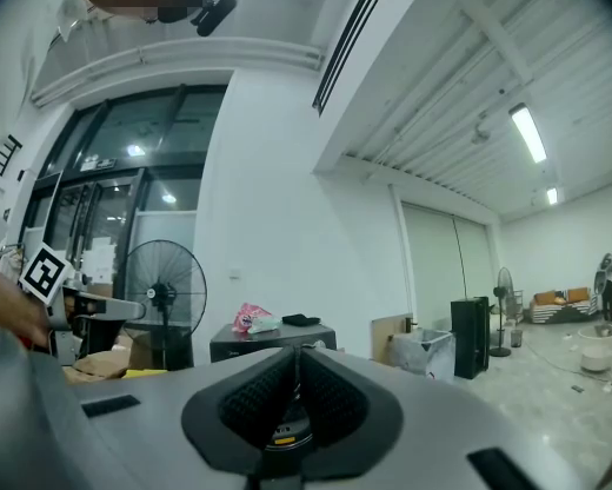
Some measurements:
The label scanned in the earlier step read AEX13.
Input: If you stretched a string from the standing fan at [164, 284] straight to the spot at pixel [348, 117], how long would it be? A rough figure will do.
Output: 2.0 m
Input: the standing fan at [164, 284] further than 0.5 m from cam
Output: Yes
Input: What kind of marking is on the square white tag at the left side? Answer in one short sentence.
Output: It has a blocky black-and-white pattern, like a fiducial marker.
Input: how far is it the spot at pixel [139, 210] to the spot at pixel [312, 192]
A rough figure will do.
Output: 2.2 m
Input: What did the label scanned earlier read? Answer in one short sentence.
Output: The label read AEX13.
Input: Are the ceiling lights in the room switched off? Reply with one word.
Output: No
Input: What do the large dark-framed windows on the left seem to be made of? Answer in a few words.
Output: Glass in dark frames
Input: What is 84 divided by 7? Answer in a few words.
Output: It is 12
